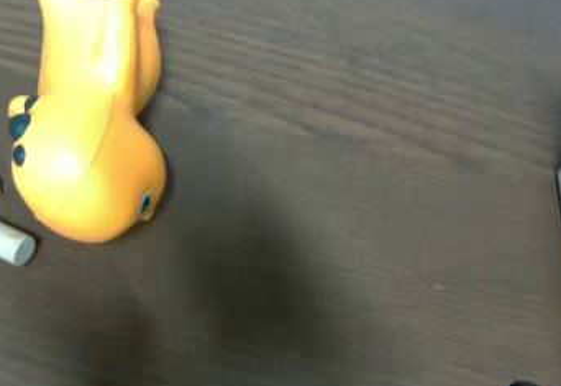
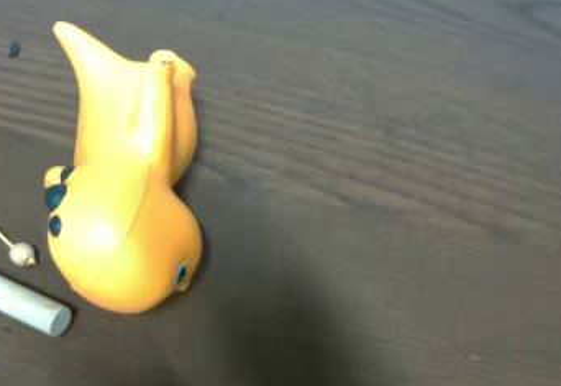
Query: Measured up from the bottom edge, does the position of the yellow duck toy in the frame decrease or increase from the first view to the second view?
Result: Decrease.
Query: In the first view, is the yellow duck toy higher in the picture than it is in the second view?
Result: Yes.
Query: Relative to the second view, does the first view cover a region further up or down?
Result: Down.
